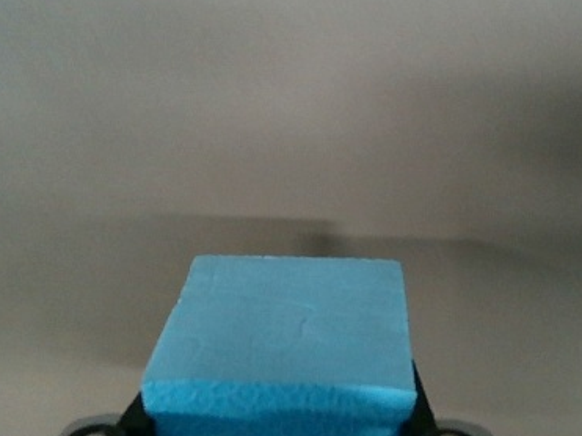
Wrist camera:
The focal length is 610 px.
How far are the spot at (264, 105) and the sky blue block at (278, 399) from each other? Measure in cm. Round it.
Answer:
11 centimetres
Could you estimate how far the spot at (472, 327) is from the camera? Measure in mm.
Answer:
232 millimetres
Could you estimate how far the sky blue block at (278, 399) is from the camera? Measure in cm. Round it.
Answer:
12 centimetres
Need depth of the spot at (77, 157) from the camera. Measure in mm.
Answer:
215 millimetres
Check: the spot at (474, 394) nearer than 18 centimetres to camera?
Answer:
no
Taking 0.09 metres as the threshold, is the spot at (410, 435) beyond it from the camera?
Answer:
yes
